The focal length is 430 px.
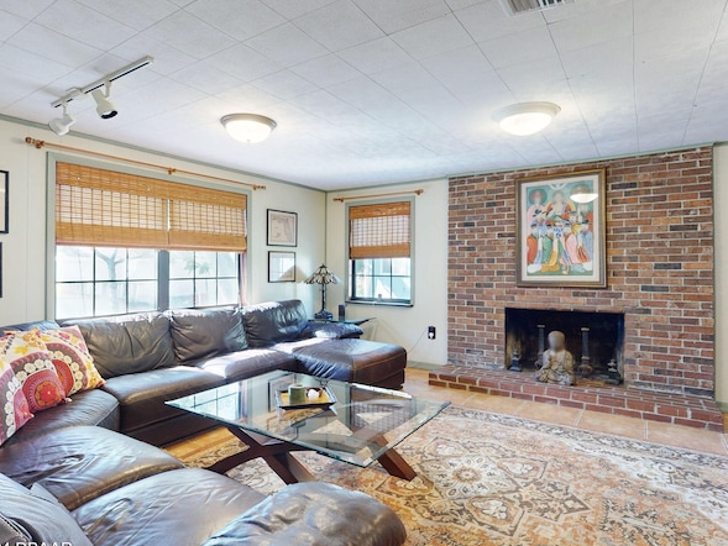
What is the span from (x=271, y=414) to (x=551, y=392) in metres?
2.79

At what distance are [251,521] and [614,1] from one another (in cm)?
223

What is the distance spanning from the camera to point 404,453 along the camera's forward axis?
2.81m

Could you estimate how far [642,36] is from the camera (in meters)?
2.00

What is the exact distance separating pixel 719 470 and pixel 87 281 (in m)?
4.77

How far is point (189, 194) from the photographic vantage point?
13.9ft

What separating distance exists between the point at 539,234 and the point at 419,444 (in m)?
2.57

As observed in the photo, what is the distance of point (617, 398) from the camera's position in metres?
3.74

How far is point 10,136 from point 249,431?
2.75 m

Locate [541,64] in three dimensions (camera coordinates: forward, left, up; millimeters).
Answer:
(2281, -926, 1084)

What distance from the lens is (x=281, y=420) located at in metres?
2.27

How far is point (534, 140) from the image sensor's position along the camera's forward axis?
3601 millimetres

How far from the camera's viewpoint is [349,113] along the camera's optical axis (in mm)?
2964

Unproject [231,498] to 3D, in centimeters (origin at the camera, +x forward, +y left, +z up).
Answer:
(148, 46, -79)

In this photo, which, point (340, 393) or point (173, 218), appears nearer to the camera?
point (340, 393)

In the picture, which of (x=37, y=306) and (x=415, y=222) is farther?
(x=415, y=222)

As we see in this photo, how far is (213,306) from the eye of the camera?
4558mm

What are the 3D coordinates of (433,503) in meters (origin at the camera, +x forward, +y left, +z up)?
(2.24, -0.36, -1.20)

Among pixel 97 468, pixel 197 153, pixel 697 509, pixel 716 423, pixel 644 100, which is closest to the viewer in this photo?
pixel 97 468

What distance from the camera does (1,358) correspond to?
217cm

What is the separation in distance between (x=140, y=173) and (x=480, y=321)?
3.69 metres

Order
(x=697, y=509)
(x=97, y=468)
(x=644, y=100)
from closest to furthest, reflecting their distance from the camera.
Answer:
(x=97, y=468), (x=697, y=509), (x=644, y=100)

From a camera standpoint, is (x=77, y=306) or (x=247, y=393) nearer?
(x=247, y=393)
